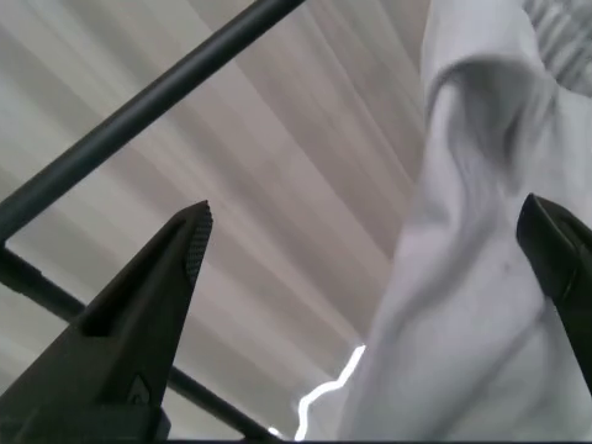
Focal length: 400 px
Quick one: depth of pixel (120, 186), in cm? 93.6
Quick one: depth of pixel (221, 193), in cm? 103.3
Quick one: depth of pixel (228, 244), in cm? 109.5
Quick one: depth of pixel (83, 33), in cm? 82.4
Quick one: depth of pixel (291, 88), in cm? 101.7
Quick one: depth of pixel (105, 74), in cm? 86.0
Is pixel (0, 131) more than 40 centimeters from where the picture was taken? yep
